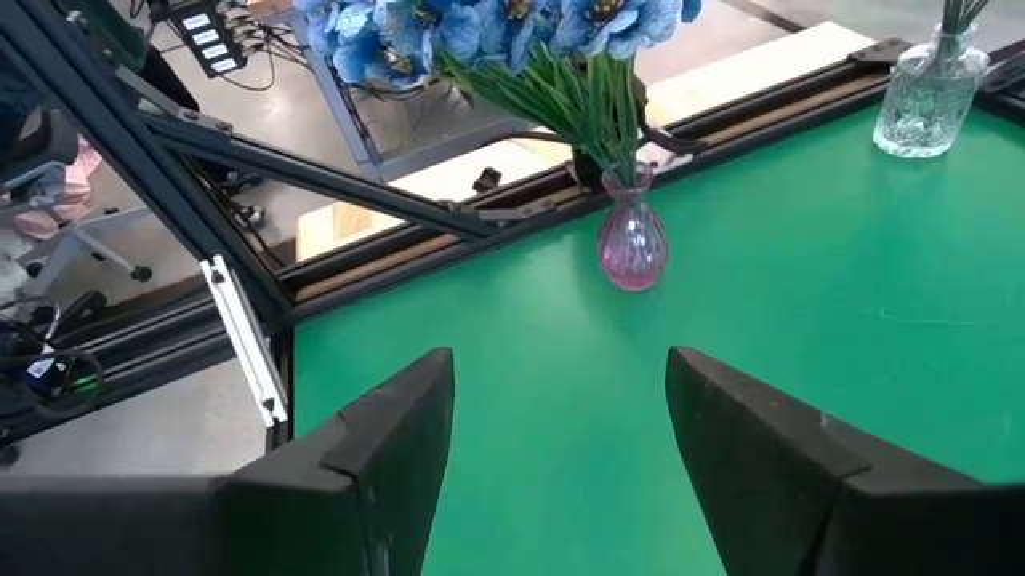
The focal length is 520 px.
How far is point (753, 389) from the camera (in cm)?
8.2
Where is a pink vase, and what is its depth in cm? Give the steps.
Pixel: (631, 234)
Opposite edges: (601, 227), (662, 227)
Apparent span = 662 - 601 = 61 px
True span ≈ 4.8 cm
Distance from the camera = focal length * true span / apparent span = 520 * 4.8 / 61 = 40.9 cm
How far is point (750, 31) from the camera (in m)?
2.33
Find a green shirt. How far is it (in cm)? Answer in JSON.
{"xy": [122, 39], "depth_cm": 34.9}
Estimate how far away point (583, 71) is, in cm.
31.8
